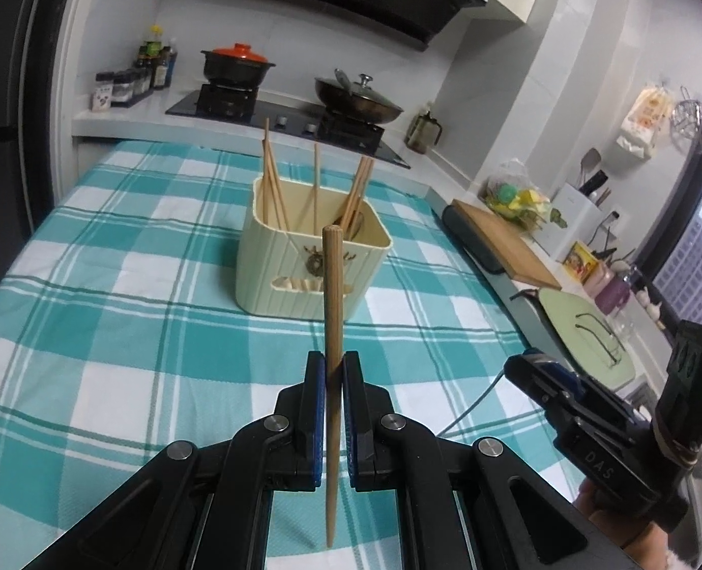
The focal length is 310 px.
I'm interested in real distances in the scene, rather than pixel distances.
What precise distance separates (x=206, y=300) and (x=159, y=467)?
0.318m

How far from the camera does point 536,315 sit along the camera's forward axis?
0.521 m

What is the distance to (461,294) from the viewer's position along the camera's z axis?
0.580 meters

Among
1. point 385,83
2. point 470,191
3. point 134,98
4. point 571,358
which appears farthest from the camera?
point 385,83

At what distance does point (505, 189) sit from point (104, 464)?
1126 millimetres

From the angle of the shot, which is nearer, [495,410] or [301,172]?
[495,410]

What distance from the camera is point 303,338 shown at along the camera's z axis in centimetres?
36.4

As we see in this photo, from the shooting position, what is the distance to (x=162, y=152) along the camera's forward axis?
567 mm

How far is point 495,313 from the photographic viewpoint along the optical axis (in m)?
0.585

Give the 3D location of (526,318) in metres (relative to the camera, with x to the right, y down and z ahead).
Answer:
(0.343, 0.066, 0.542)

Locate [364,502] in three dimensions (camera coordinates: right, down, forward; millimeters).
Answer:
(16, 200, 240)

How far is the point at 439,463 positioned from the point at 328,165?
78.8 centimetres

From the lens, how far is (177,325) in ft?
0.995

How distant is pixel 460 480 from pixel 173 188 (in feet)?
1.952

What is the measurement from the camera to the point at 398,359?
398mm

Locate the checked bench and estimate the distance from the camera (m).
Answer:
(94,311), 0.261 m

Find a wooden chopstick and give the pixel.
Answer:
(333, 311)

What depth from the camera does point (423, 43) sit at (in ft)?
3.167

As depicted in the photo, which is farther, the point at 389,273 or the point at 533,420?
the point at 389,273
